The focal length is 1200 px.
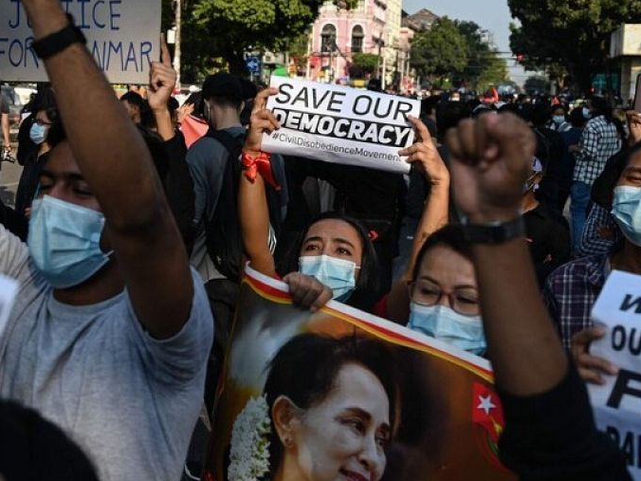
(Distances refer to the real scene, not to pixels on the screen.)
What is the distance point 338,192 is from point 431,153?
235cm

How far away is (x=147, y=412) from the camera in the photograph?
2.28 metres

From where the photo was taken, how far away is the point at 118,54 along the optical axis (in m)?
6.22

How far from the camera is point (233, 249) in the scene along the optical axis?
6071 millimetres

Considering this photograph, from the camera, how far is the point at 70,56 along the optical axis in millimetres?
2040

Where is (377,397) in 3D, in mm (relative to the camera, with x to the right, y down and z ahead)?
(135, 376, 2967)

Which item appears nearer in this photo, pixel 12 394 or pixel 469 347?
pixel 12 394

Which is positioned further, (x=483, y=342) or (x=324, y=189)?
(x=324, y=189)

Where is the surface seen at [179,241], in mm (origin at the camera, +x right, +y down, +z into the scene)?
(-255, 2, 2173)

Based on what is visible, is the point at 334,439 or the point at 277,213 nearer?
the point at 334,439

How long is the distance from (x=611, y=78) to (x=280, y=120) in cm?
6778

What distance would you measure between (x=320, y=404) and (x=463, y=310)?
494mm

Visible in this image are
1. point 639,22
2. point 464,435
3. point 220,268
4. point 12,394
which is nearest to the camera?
point 12,394

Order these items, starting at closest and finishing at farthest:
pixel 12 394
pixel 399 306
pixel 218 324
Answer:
pixel 12 394
pixel 399 306
pixel 218 324

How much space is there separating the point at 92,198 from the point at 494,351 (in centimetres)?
98

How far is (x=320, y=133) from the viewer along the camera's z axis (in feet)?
19.5

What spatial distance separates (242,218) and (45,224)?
8.55 feet

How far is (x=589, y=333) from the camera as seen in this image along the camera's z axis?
2.46 meters

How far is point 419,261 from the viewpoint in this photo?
349cm

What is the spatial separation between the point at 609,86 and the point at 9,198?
2156 inches

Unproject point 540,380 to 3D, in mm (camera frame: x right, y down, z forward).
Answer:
(316, 203, 1817)

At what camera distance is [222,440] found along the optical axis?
3.16 metres

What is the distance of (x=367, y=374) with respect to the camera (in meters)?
2.99
